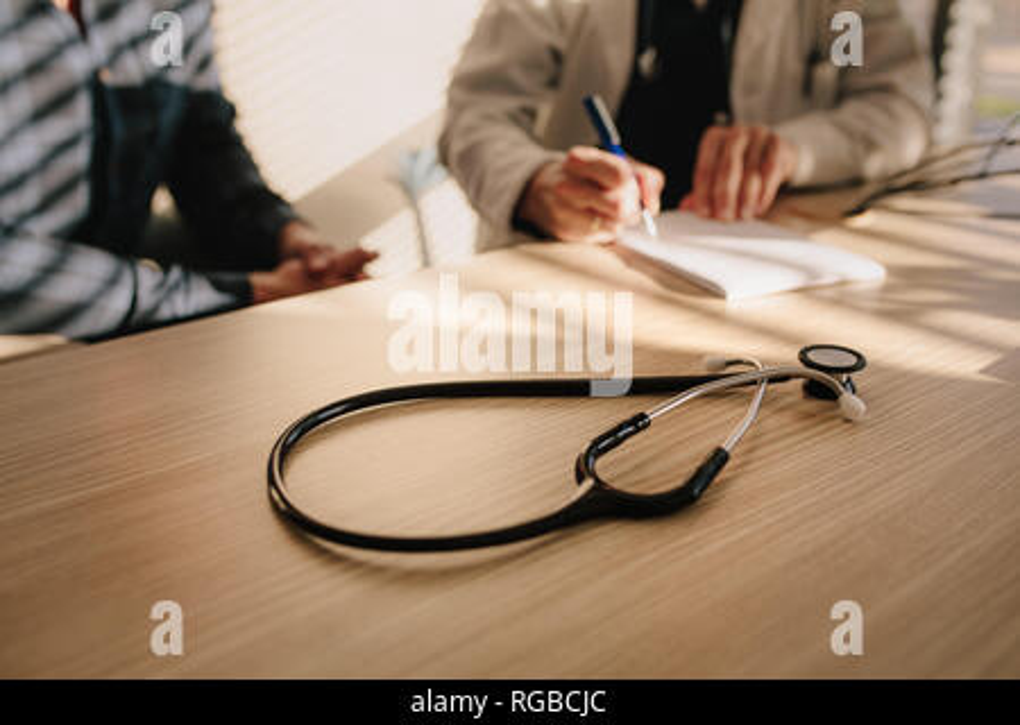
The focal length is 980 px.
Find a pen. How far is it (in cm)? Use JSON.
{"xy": [615, 146], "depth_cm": 92.0}
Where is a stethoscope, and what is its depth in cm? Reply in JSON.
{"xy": [590, 485], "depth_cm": 52.9}
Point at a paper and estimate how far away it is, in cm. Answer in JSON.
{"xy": [746, 257], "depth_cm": 83.6}
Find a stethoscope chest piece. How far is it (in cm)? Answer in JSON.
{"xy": [833, 368], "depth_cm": 63.1}
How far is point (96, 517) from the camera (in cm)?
53.8
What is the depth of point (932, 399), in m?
0.634
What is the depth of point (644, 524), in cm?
53.5
